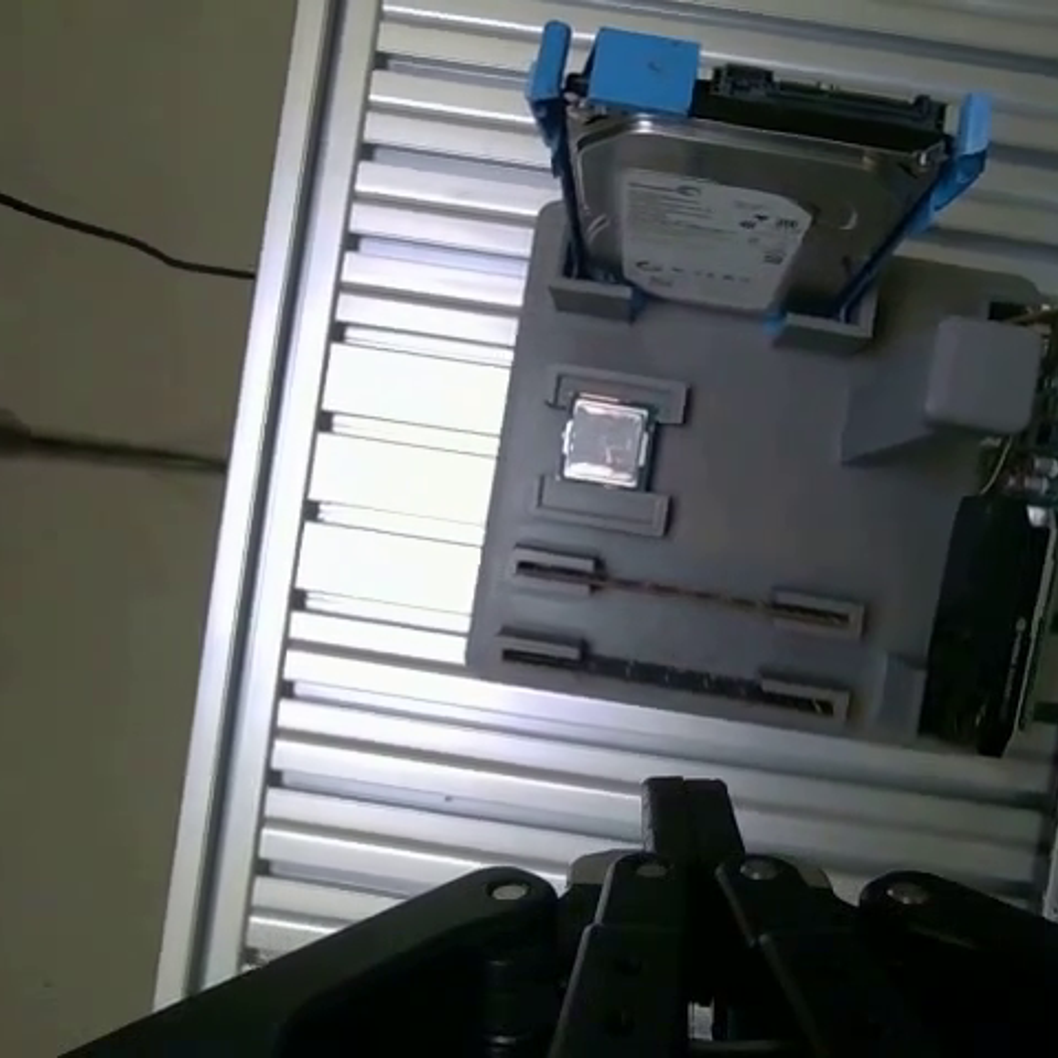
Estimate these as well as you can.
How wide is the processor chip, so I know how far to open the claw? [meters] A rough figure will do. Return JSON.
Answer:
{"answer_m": 0.04}
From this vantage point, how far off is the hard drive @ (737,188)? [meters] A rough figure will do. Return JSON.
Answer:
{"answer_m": 0.25}
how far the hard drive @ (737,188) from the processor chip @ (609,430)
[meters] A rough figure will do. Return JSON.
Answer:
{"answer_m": 0.13}
